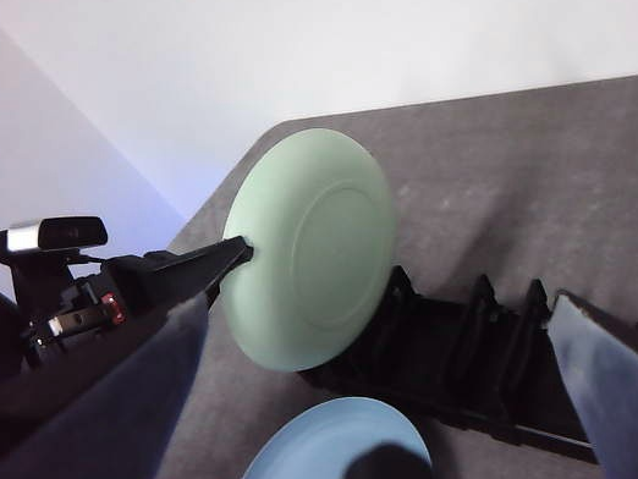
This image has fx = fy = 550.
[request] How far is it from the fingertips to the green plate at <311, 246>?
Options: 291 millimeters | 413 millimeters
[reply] 291 millimeters
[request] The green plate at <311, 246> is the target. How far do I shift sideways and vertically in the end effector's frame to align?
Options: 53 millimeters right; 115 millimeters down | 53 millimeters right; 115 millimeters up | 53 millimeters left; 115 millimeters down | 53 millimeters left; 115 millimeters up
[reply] 53 millimeters left; 115 millimeters down
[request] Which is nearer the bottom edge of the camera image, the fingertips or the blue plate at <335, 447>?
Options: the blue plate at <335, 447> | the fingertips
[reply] the blue plate at <335, 447>
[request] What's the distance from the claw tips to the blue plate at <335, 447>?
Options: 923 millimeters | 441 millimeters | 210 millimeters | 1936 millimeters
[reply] 441 millimeters
